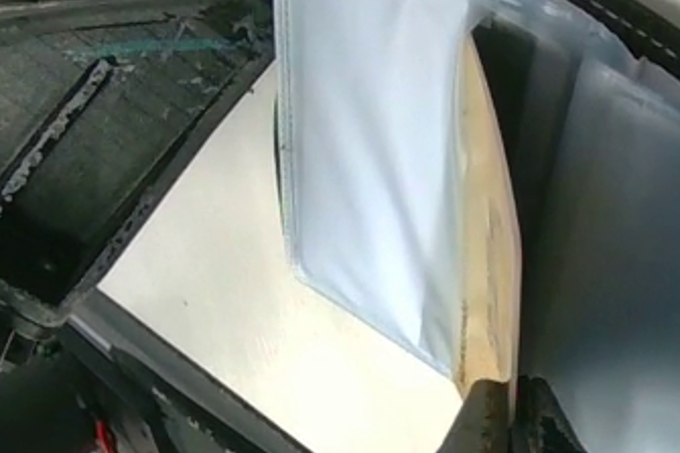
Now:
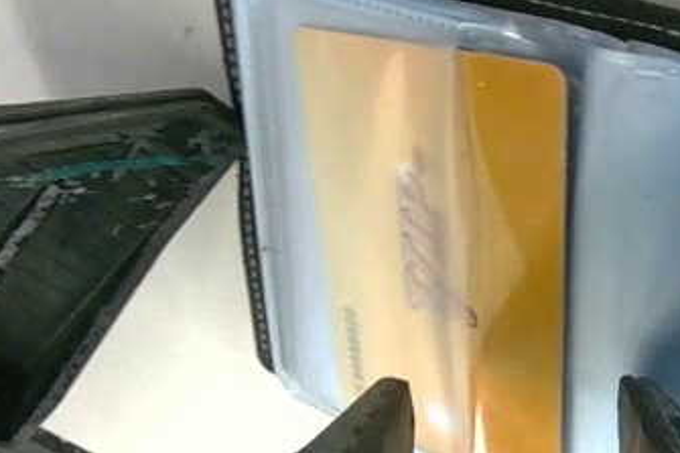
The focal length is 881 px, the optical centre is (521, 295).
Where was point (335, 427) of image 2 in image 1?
moved
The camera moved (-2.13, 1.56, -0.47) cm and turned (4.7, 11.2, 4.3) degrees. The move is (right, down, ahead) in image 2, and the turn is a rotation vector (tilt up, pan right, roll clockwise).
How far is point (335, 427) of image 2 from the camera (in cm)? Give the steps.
In image 1: it moved, so can't triangulate
Estimated depth ~ 11.8 cm
